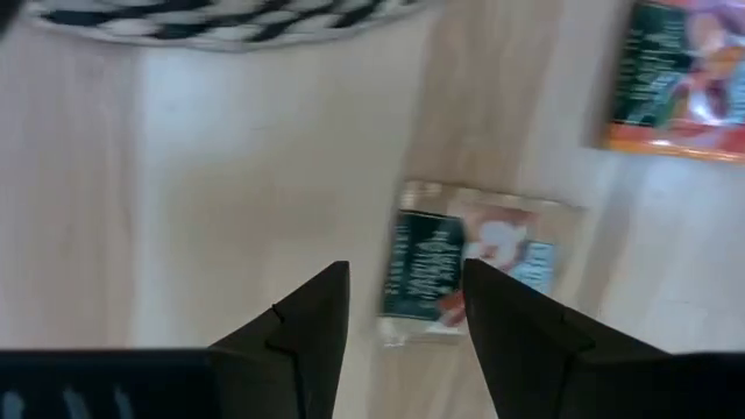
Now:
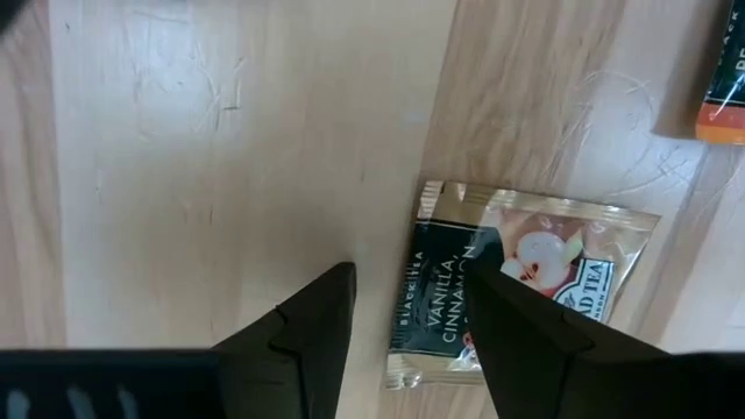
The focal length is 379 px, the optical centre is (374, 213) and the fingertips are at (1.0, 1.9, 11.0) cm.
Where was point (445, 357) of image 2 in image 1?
[426, 321]
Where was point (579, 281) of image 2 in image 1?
[528, 259]
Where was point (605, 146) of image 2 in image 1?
[543, 154]
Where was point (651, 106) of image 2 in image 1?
[574, 125]
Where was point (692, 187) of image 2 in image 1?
[610, 186]
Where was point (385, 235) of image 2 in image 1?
[376, 223]
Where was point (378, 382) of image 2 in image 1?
[373, 340]
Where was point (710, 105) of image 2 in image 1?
[616, 124]
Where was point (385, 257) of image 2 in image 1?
[376, 240]
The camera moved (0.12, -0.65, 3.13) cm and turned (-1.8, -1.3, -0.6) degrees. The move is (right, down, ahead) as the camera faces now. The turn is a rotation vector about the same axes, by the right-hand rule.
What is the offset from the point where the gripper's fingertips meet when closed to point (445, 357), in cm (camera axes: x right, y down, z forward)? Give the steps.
Match in image 1: (426, 321)
Lens distortion: small
Corrected for the turn = (426, 321) rotated by (1.8, 1.3, 0.6) degrees = (433, 309)
Shift in y = 309 − 357 = -48 px
Pixels from centre = 309 − 213 = 96 px
Depth = (focal length × move down − pixels from centre × move ahead) ÷ shift = (379 × (-0.65) − 96 × 3.13) ÷ (-48) = (-246.35 − 300.48) ÷ (-48) = -546.83 ÷ (-48) = 11.4 cm
Right of the camera = (x − centre x) × depth ÷ focal length = (445 − 374) × 11.4 ÷ 379 = 2.1 cm
Down from the camera = (y − centre y) × depth ÷ focal length = (357 − 213) × 11.4 ÷ 379 = 4.3 cm
Offset = (right, down, depth) − fingertips = (2.1, 4.3, 11.4) − (1.0, 1.9, 11.0) = (1.1, 2.4, 0.4) cm
Between the fingers? no
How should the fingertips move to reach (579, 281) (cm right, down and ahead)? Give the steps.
Match in image 1: (528, 259)
Lens distortion: small
Corrected for the turn = (528, 259) rotated by (1.8, 1.3, 0.6) degrees = (537, 249)
Shift in x = 537 − 579 = -42 px
Pixels from centre = 537 − 374 = 163 px
Depth = (focal length × move right − pixels from centre × move ahead) ÷ shift = (379 × 0.12 − 163 × 3.13) ÷ (-42) = (45.48 − 510.19) ÷ (-42) = -464.71 ÷ (-42) = 11.1 cm
Right of the camera = (x − centre x) × depth ÷ focal length = (579 − 374) × 11.1 ÷ 379 = 6.0 cm
Down from the camera = (y − centre y) × depth ÷ focal length = (281 − 213) × 11.1 ÷ 379 = 2.0 cm
Offset = (right, down, depth) − fingertips = (6.0, 2.0, 11.1) − (1.0, 1.9, 11.0) = (5.0, 0.1, 0.1) cm
Between the fingers? maybe
